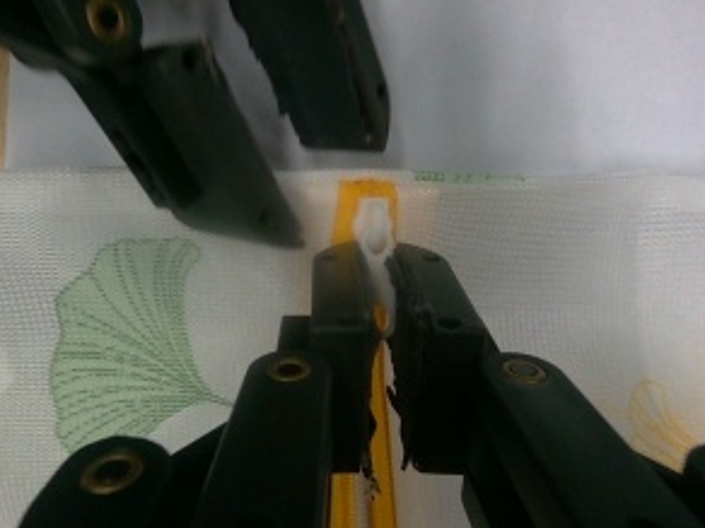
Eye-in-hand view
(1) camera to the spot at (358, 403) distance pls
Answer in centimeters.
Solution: I'd say 7.8 cm.
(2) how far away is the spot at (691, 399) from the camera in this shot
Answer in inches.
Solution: Its depth is about 5.3 in.
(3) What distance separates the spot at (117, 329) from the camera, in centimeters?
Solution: It's 12.2 cm away.
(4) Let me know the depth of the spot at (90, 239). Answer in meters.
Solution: The camera is 0.124 m from the spot at (90, 239).
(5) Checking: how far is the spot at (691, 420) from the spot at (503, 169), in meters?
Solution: approx 0.078 m
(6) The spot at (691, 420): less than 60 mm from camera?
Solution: nope
